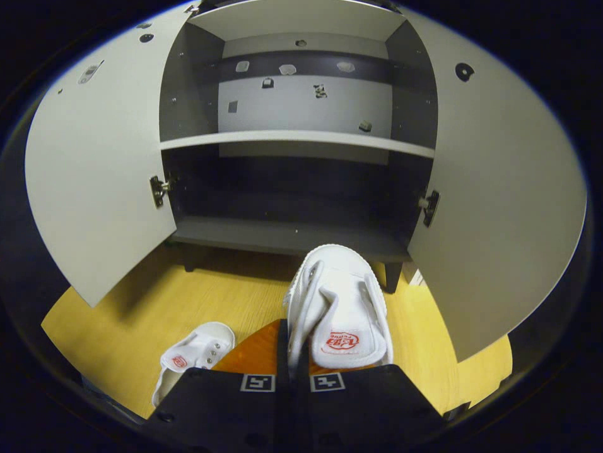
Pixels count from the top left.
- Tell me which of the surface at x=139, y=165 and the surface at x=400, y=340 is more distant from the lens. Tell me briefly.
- The surface at x=400, y=340.
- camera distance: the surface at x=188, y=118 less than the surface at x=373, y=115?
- yes
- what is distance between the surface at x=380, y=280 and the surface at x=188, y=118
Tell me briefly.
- About 612 millimetres.
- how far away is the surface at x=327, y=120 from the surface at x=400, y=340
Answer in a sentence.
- It comes to 595 millimetres.
